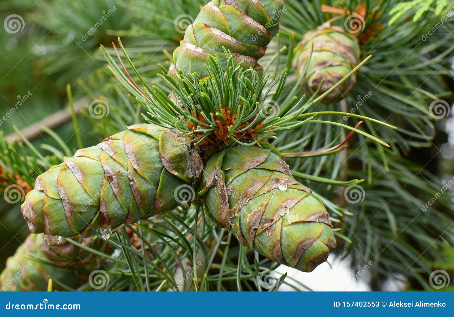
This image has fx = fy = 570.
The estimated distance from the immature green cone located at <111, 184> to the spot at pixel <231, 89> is 54 mm.
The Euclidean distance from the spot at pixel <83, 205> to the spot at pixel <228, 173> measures 52 mm.
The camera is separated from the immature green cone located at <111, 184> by 199 mm.
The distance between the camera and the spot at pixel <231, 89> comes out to 198 mm.
